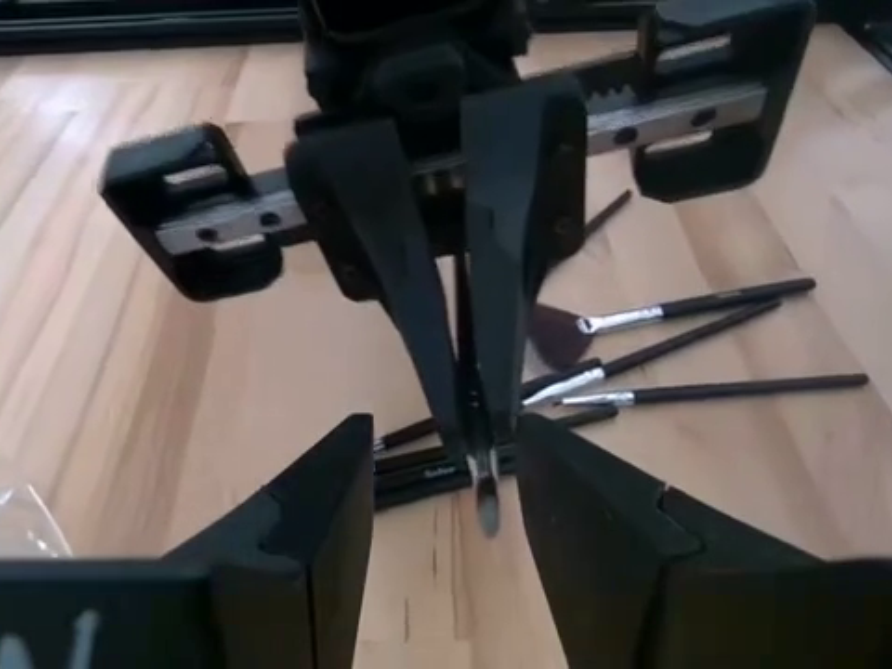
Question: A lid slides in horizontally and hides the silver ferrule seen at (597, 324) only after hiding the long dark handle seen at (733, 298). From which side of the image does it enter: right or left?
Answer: right

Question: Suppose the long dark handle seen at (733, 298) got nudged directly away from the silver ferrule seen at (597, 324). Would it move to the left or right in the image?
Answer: right

